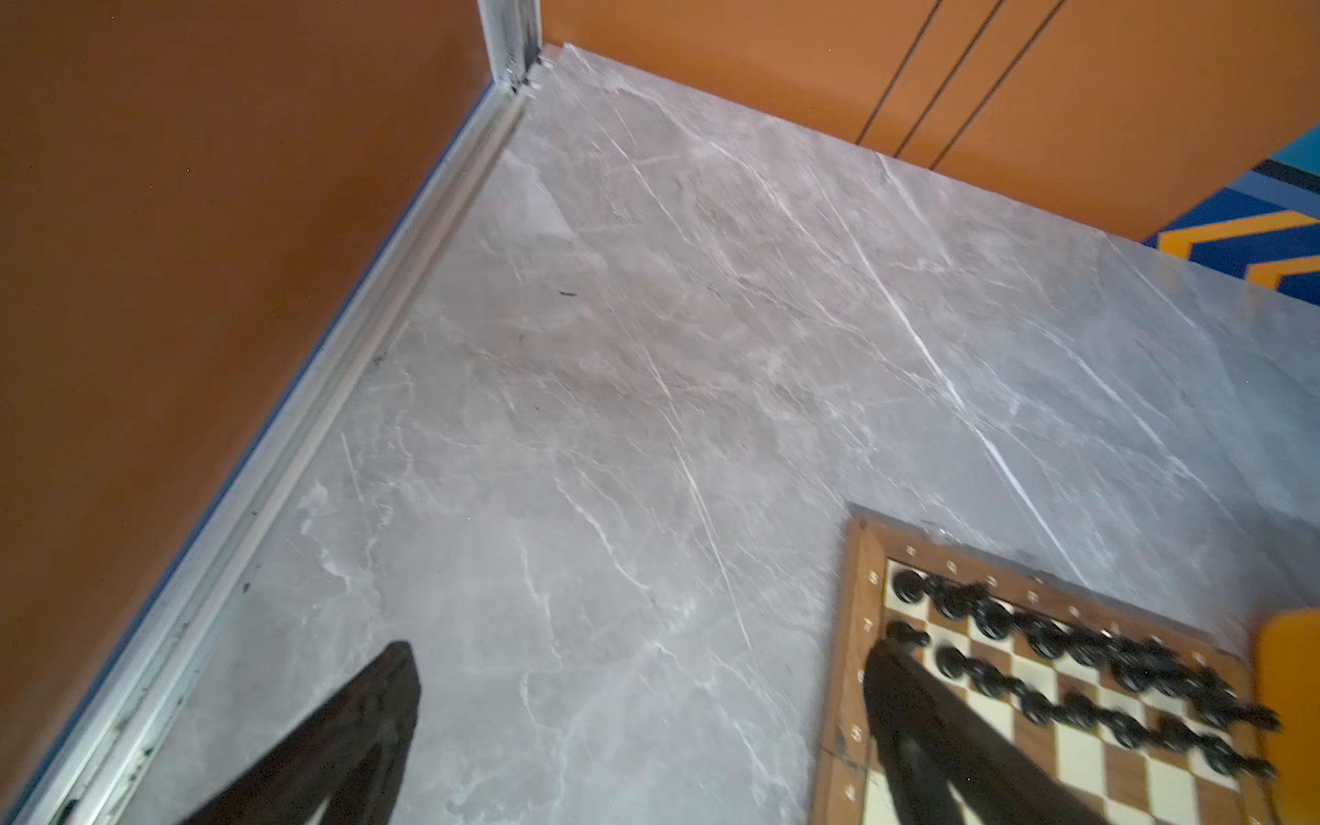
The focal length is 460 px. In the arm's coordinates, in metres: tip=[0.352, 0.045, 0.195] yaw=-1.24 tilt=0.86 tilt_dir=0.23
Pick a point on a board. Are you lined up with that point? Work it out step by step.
Board: pixel (1148, 783)
Spot straight below the gripper: (599, 628)
Error right in the image ~ 0.296 m
Error up in the image ~ -0.073 m
Image right, in the arm's axes = (cos(yaw), sin(yaw)) = (cos(-1.24), sin(-1.24)) = (0.325, -0.946)
Image up, in the arm's axes = (-sin(yaw), cos(yaw)) = (0.946, 0.325)
Move = error right * image right + error up * image up = 0.296 * (0.325, -0.946) + (-0.073) * (0.946, 0.325) = (0.027, -0.304) m
Goal = tip + move = (0.352, 0.045) + (0.027, -0.304) = (0.379, -0.259) m
Distance to move = sqrt(0.027**2 + (-0.304)**2) = 0.305 m
Lined up (within 0.02 m)? 0.305 >= 0.02, so no
